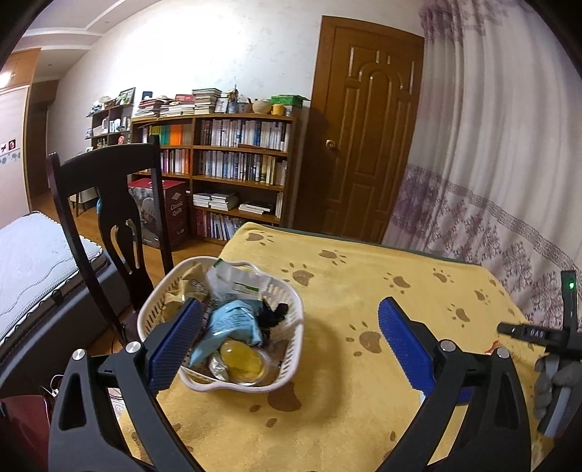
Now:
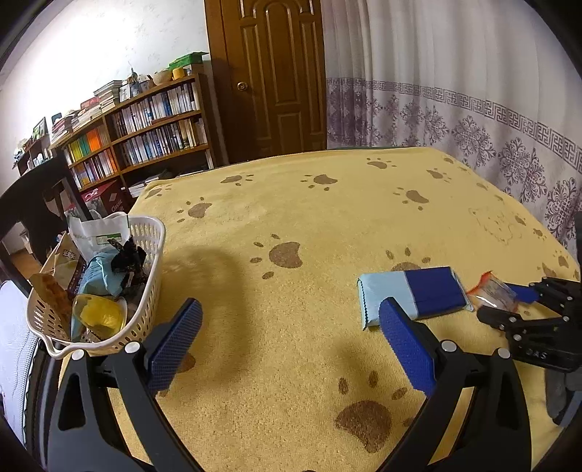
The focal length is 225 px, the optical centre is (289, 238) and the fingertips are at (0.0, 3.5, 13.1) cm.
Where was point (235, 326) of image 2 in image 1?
[332, 386]
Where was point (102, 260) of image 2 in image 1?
[249, 313]
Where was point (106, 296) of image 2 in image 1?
[242, 341]
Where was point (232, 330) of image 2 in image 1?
[330, 388]
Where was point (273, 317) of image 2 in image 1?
[358, 384]
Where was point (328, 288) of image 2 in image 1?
[396, 374]
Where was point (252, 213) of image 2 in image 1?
[348, 297]
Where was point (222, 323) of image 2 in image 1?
[324, 382]
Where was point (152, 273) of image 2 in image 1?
[300, 340]
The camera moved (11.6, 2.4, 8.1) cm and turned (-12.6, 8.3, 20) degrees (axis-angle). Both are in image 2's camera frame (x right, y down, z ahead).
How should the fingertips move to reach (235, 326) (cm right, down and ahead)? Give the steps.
Match in image 1: (332, 386)
Lens distortion: too large to triangulate
Estimated depth ≈ 18.7 cm
Right of the camera ≈ -4.8 cm
Down from the camera ≈ 8.0 cm
From the fingertips = (right, down, depth) - fingertips = (-4.8, 8.0, 18.7) - (0.0, 3.5, 13.1) = (-4.8, 4.5, 5.6) cm
Would the fingertips close on that exact spot? no
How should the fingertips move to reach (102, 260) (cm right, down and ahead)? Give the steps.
Match in image 1: (249, 313)
Lens distortion: too large to triangulate
Estimated depth ≈ 14.7 cm
Right of the camera ≈ -16.6 cm
Down from the camera ≈ 2.0 cm
From the fingertips = (right, down, depth) - fingertips = (-16.6, 2.0, 14.7) - (0.0, 3.5, 13.1) = (-16.6, -1.5, 1.6) cm
Would the fingertips close on that exact spot? no
